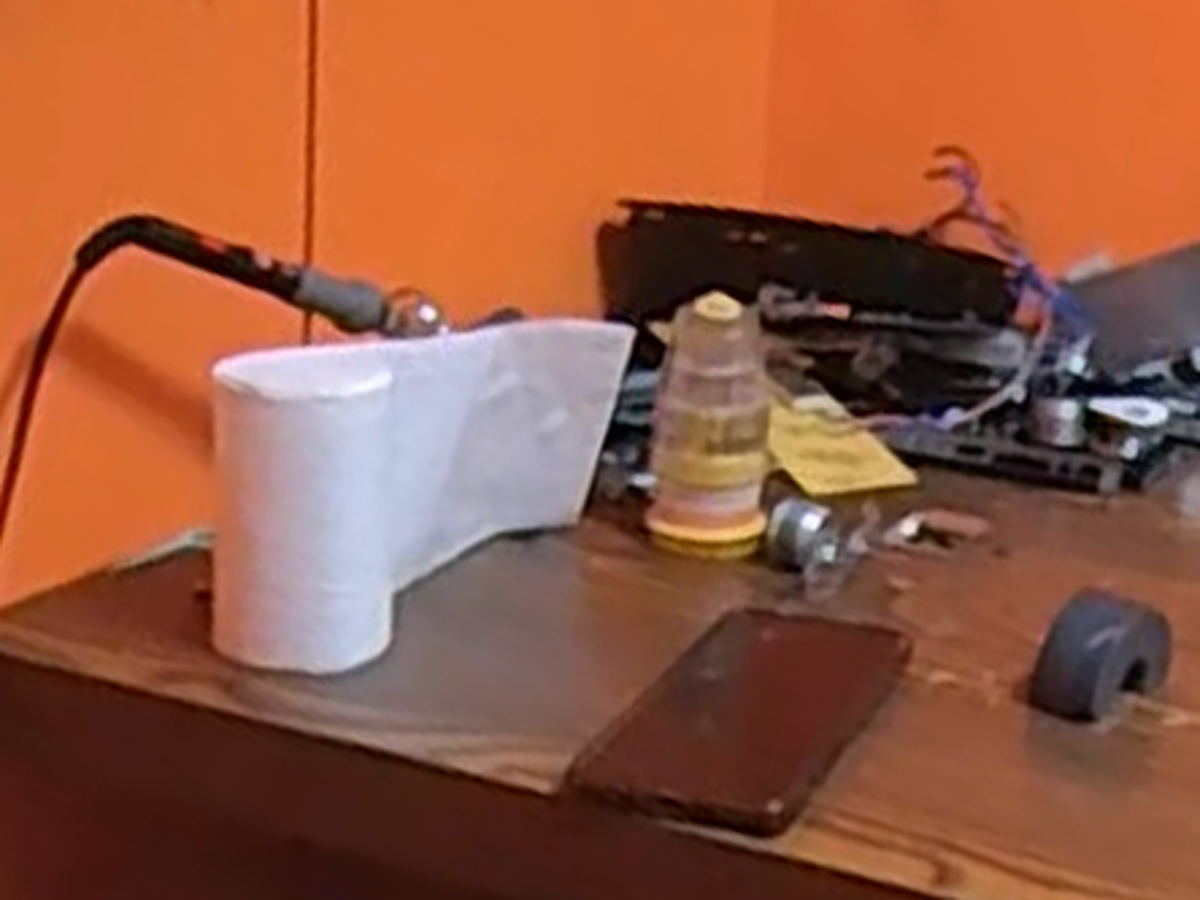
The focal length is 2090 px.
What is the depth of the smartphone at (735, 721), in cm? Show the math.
Edge pixels: (562, 789), (910, 640)
Actual span across the view ≈ 13.2 cm
Span in pixels = √((910 - 562)² + (789 - 640)²) = 379 px
Distance = focal length × actual span / span in pixels = 2090 × 13.2 / 379 = 72.8 cm
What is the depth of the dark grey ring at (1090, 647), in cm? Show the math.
Edge pixels: (1034, 660), (1171, 660)
Actual span across the view ≈ 5.0 cm
Span in pixels = 1171 - 1034 = 137 px
Distance = focal length × actual span / span in pixels = 2090 × 5.0 / 137 = 76.3 cm
